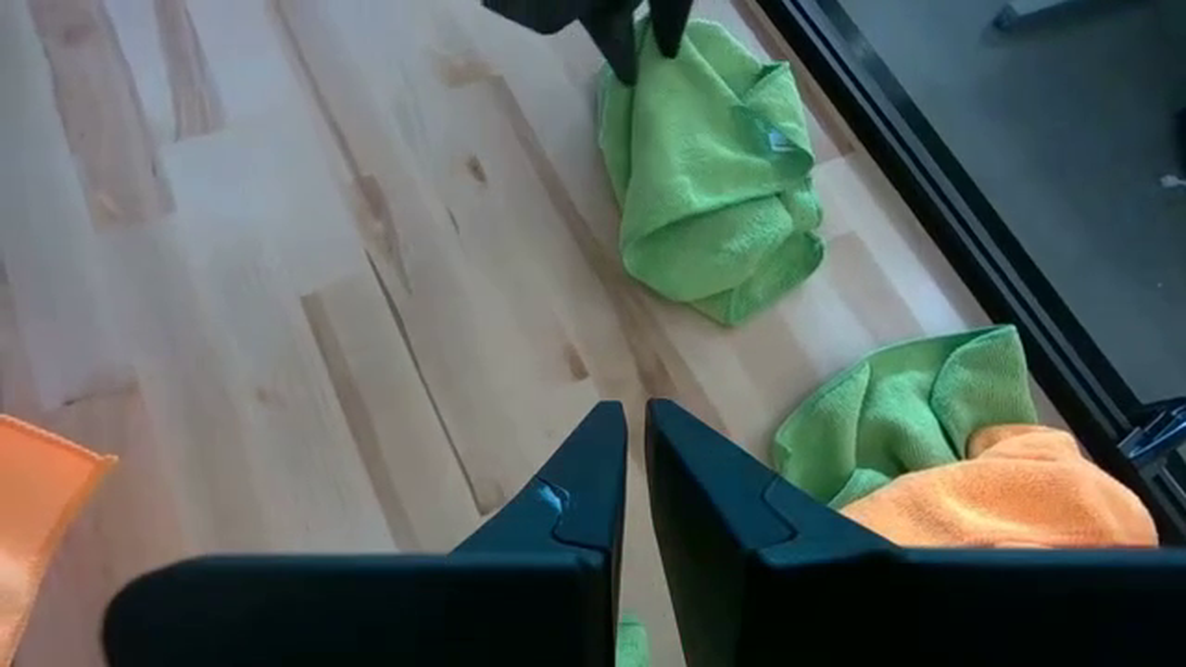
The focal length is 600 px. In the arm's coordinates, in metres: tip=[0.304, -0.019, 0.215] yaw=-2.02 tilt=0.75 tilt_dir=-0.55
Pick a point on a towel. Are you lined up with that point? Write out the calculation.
Towel: at (706, 147)
Going straight down, the gripper lands at: (565, 527)
Offset right in the image: about 0.077 m
Offset up in the image: about 0.217 m
Image right, in the arm's axes = (cos(yaw), sin(yaw)) = (cos(-2.02), sin(-2.02)) = (-0.434, -0.901)
Image up, in the arm's axes = (-sin(yaw), cos(yaw)) = (0.901, -0.434)
Move = offset right * image right + offset up * image up = 0.077 * (-0.434, -0.901) + 0.217 * (0.901, -0.434) = (0.162, -0.164) m
New position = tip + move = (0.304, -0.019) + (0.162, -0.164) = (0.466, -0.183) m
Distance to move = sqrt(0.162^2 + (-0.164)^2) = 0.231 m
Lined up (within 0.02 m)? 0.231 >= 0.02, so no
